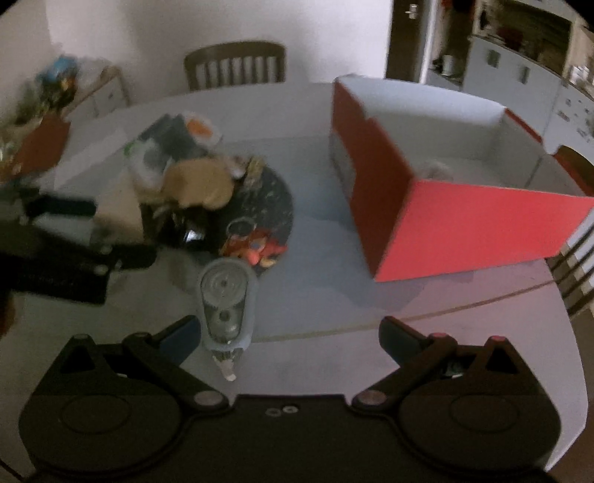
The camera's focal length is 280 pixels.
How far does pixel column 161, row 322 lie from the point of view of this shot? Tell me briefly. 20.5 centimeters or so.
Which lies at a shorter distance from the camera: pixel column 262, row 249 or pixel column 107, row 451? Tell me briefly. Pixel column 107, row 451, I think.
For this image, determine the depth of pixel column 287, row 240. Tell me briefly. Close to 25.8 centimeters.
